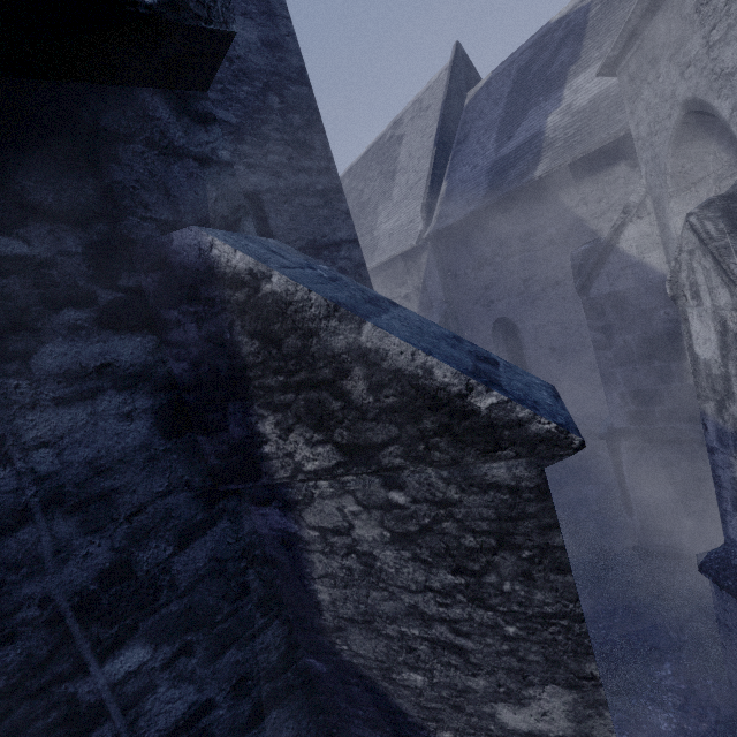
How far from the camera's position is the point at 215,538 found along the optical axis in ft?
6.40

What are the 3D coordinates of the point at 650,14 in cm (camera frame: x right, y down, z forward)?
(297, -374, 389)

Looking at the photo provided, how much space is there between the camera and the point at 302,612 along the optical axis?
2.08 m

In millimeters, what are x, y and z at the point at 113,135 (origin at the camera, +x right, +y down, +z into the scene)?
(-1252, -1145, 1809)

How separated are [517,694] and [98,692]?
1.88 metres

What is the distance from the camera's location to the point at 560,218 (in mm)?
8758

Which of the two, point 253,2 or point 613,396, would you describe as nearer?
point 253,2

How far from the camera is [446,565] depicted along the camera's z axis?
1624 millimetres

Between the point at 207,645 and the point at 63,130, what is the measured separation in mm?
2600

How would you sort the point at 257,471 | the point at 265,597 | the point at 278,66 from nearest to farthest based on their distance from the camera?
the point at 257,471 < the point at 265,597 < the point at 278,66

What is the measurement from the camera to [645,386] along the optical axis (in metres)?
5.65

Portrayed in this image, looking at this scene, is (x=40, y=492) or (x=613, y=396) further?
(x=613, y=396)

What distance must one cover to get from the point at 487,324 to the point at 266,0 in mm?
8931

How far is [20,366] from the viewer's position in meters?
1.57

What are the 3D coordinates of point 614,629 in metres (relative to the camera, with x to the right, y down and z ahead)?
(3.61, 3.83, 5.42)

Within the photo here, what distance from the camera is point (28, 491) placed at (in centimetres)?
156

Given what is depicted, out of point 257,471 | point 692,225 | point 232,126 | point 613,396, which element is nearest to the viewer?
point 257,471

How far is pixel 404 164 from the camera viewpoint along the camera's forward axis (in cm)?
1416

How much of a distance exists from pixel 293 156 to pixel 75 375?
172 inches

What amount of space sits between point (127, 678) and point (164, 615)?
0.28m

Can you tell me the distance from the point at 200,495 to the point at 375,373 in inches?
47.0

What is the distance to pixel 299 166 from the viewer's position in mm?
4984

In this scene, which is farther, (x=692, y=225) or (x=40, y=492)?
(x=692, y=225)
